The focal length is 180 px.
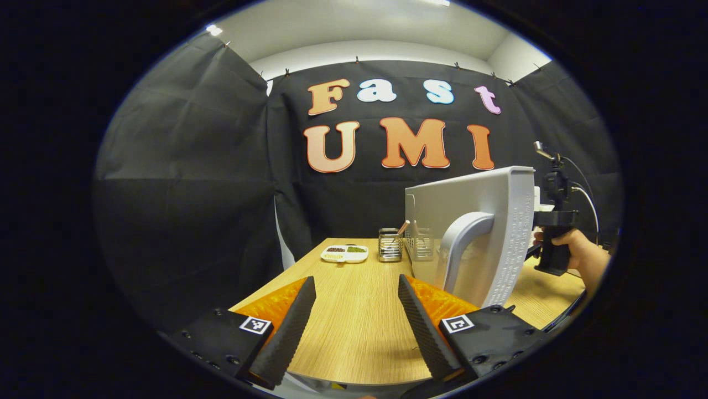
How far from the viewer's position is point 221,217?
0.570 m

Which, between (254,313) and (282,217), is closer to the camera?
(254,313)

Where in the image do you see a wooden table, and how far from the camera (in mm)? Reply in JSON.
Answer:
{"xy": [354, 310], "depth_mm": 276}

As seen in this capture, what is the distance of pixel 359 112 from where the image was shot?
2.876 feet

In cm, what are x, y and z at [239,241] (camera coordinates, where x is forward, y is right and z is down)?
(66.8, -51.7, 20.3)

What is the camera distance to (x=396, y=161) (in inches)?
33.87

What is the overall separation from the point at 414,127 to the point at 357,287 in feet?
2.880

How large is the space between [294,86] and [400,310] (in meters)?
1.389

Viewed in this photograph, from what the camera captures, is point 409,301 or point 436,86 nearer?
point 409,301

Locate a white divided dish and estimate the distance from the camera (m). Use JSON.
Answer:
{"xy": [343, 254], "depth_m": 0.600}

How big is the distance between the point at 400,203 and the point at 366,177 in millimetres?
232

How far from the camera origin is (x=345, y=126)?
88.7 cm

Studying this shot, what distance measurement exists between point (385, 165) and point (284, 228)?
71.3 centimetres

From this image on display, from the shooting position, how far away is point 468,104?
0.762m

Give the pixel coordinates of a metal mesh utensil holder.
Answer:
[390, 245]

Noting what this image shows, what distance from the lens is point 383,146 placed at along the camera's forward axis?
2.840 feet

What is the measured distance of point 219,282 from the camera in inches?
19.72

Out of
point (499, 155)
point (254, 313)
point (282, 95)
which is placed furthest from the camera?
point (282, 95)

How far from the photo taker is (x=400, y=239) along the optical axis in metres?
0.567

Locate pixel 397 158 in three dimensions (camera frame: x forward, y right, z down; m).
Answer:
(0.858, 0.227, -0.249)
